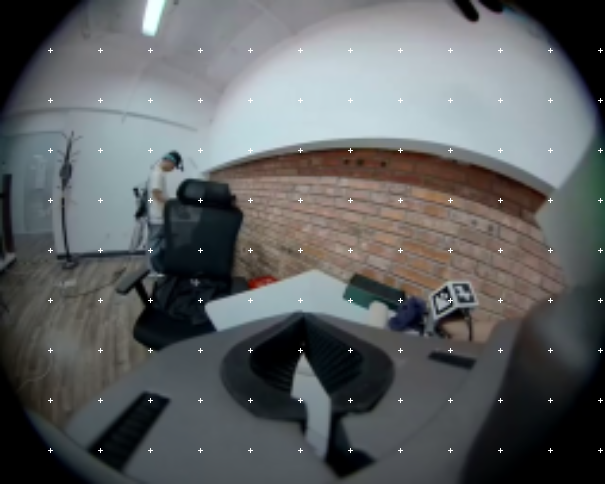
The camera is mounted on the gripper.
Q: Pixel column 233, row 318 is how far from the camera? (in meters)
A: 0.347 m
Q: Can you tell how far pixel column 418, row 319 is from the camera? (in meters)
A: 0.305 m
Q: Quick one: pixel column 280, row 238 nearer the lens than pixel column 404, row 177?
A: no
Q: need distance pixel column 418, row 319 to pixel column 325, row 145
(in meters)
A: 0.849 m
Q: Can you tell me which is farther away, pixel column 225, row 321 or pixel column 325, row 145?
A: pixel column 325, row 145
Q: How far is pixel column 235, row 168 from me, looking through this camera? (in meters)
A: 1.468 m
